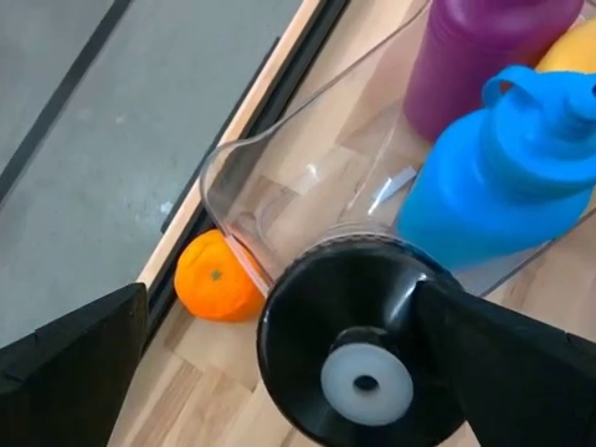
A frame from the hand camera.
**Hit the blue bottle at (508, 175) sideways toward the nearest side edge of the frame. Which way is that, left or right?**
Right

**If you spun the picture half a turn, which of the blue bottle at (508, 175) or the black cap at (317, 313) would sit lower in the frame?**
The blue bottle

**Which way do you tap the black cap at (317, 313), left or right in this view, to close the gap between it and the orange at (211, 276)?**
Left

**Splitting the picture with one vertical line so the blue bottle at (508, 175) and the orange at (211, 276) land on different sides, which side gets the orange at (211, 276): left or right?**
Left

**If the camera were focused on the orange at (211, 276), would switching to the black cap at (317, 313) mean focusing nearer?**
Yes

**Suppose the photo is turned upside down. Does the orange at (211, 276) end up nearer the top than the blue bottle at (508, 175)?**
Yes

